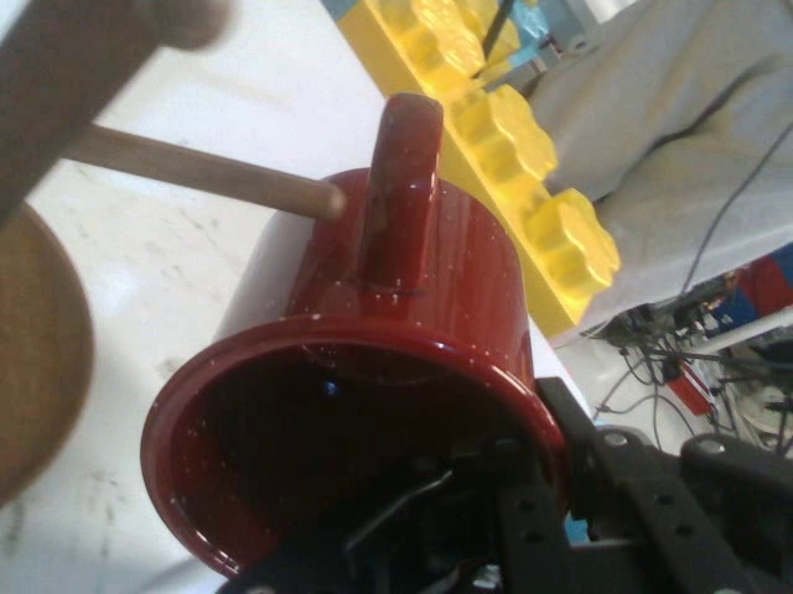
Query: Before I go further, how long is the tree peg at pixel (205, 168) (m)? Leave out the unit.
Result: 0.060
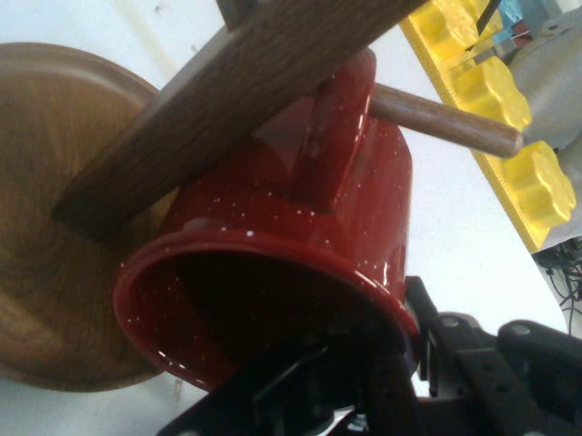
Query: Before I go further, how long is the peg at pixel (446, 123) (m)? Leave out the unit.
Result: 0.045
